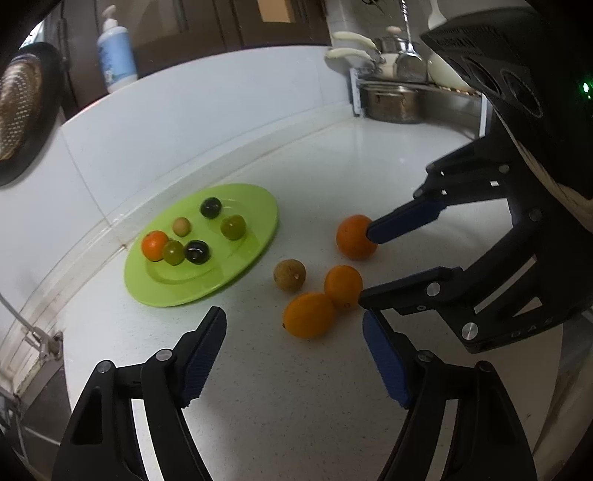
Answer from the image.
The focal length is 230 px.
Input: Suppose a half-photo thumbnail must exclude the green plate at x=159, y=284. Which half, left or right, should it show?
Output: right
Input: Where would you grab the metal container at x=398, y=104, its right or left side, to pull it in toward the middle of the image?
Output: left
